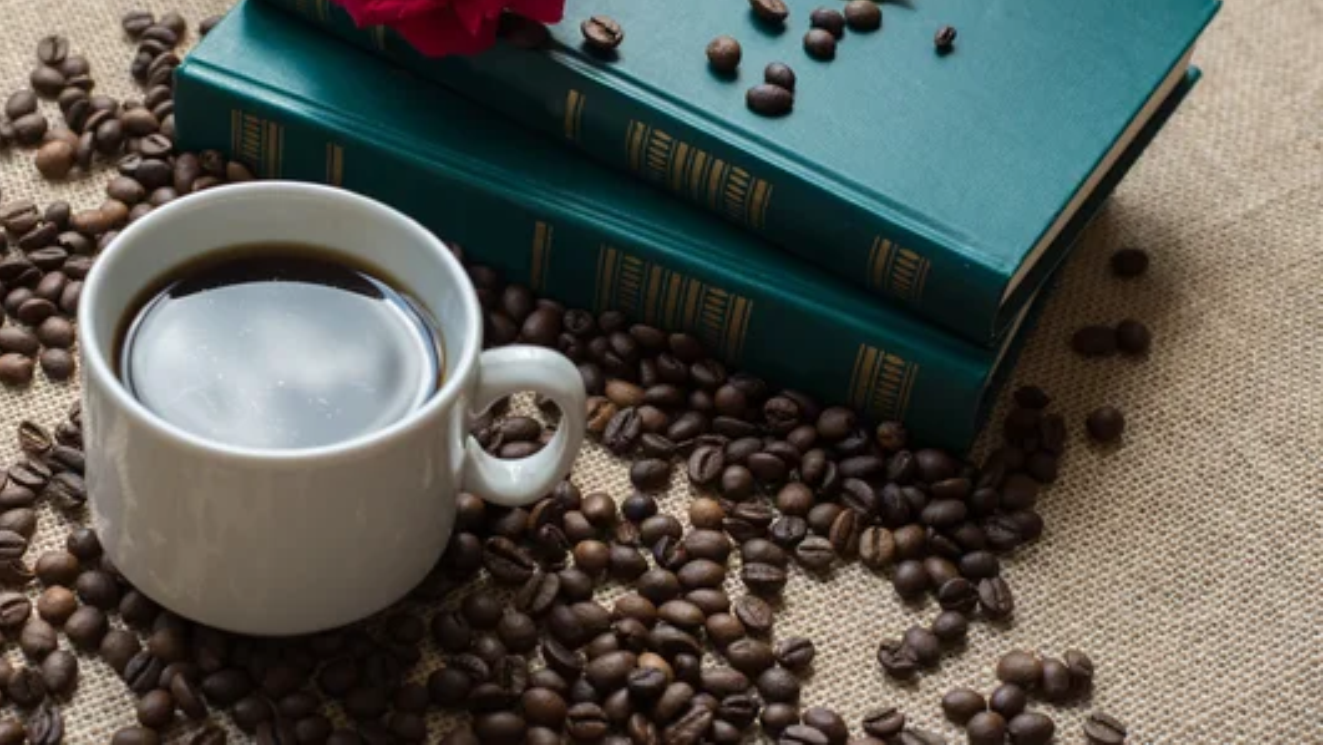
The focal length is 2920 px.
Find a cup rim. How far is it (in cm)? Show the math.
Pixel: (332, 452)
Edge pixels: (78, 322), (482, 332)
Size in the image = sqrt((482 - 78)^2 + (332 - 322)^2) = 404 px
Physical size: about 7.8 cm
Depth = focal length * physical size / size in the image = 2920 * 7.8 / 404 = 56.4 cm
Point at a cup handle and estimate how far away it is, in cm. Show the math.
Pixel: (549, 457)
Edge pixels: (509, 504), (544, 350)
Size in the image = sqrt((544 - 509)^2 + (504 - 350)^2) = 158 px
Physical size: about 3.3 cm
Depth = focal length * physical size / size in the image = 2920 * 3.3 / 158 = 61.0 cm
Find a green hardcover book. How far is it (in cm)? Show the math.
Pixel: (571, 218)
Edge pixels: (190, 61), (990, 397)
Size in the image = sqrt((990 - 190)^2 + (397 - 61)^2) = 868 px
Physical size: about 20.2 cm
Depth = focal length * physical size / size in the image = 2920 * 20.2 / 868 = 68.0 cm
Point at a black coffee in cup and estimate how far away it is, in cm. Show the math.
Pixel: (277, 347)
Edge pixels: (120, 342), (442, 355)
Size in the image = sqrt((442 - 120)^2 + (355 - 342)^2) = 322 px
Physical size: about 6.6 cm
Depth = focal length * physical size / size in the image = 2920 * 6.6 / 322 = 59.9 cm
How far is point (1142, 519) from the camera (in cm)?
66.0
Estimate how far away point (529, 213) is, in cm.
67.8
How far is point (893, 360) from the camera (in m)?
0.658
